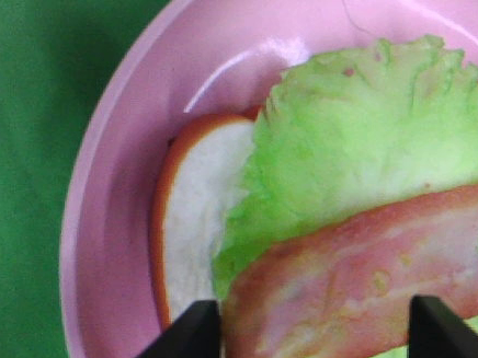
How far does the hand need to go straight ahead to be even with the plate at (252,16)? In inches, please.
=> about 3 in
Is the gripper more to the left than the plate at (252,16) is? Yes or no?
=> no
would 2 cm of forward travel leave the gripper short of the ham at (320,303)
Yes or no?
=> yes
